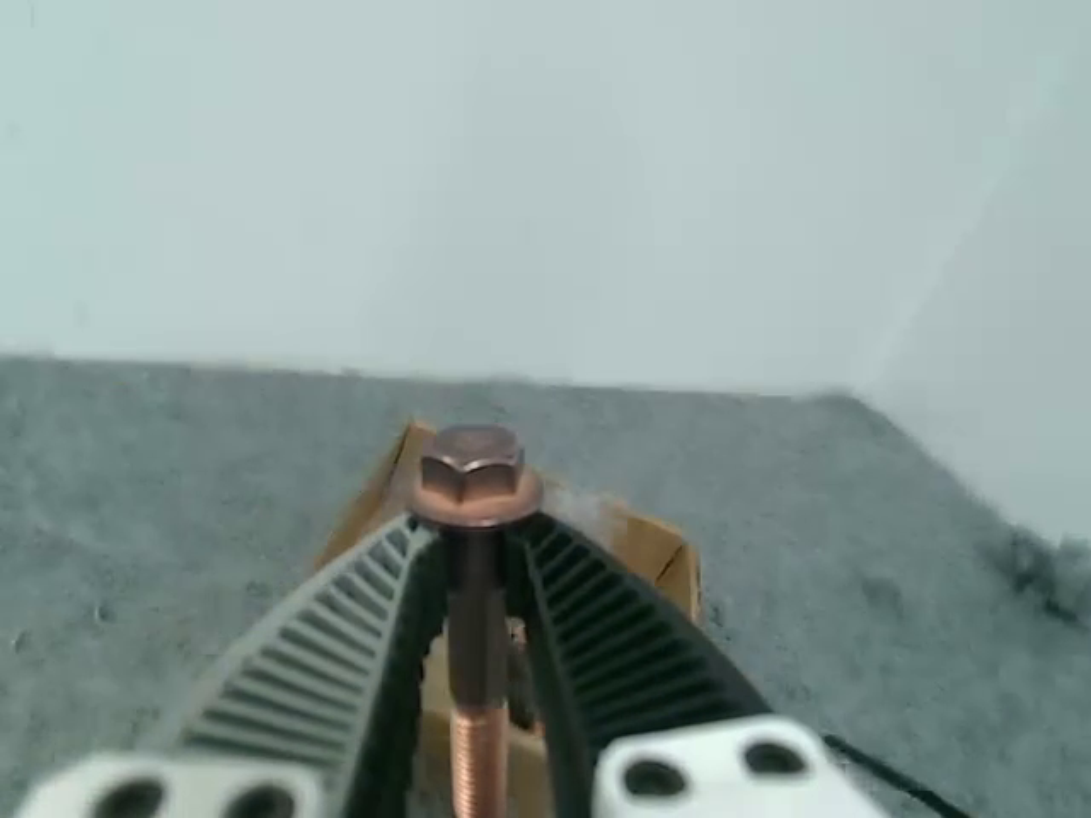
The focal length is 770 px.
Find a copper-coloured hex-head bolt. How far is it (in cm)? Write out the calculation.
Position in the image: (474, 484)
Opposite edges: (416, 477), (537, 477)
Span in pixels = 537 - 416 = 121 px
True span ~ 1.9 cm
Distance from the camera = focal length * true span / span in pixels = 770 * 1.9 / 121 = 12.1 cm
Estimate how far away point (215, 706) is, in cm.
8.0
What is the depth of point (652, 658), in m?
0.090
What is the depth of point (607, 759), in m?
0.072
